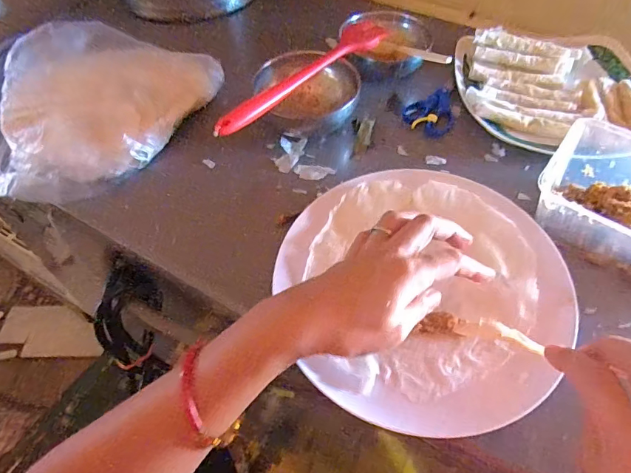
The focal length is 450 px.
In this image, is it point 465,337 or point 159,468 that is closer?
point 159,468

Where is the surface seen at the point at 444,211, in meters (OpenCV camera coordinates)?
(0.121, -0.024, 0.420)

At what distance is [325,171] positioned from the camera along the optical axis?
467 millimetres

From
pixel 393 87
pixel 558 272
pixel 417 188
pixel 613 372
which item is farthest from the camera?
pixel 393 87

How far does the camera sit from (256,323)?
0.936 ft

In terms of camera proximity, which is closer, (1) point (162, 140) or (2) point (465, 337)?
(2) point (465, 337)

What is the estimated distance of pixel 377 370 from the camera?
1.133 ft

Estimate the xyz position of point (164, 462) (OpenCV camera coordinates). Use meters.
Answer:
(-0.096, 0.144, 0.285)

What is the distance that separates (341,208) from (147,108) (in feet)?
0.805

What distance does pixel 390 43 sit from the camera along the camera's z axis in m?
0.525

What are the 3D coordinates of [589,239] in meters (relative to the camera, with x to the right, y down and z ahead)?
(0.240, 0.002, 0.391)

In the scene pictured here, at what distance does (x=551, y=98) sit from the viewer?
51.0 cm

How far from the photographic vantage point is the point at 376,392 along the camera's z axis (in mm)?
335

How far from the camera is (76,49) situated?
21.08 inches

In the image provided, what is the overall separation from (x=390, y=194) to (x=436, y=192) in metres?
0.043

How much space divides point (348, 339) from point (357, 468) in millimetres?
876

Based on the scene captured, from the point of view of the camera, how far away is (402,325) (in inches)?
11.17

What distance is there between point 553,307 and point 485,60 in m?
0.329

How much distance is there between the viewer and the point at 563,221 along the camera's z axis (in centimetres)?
38.1

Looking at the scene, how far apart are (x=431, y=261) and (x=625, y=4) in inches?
24.51

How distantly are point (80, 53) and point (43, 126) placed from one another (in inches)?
5.01

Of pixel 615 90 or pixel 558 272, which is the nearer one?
pixel 558 272

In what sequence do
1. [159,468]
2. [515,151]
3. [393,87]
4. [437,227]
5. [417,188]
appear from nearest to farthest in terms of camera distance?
[159,468]
[437,227]
[417,188]
[515,151]
[393,87]
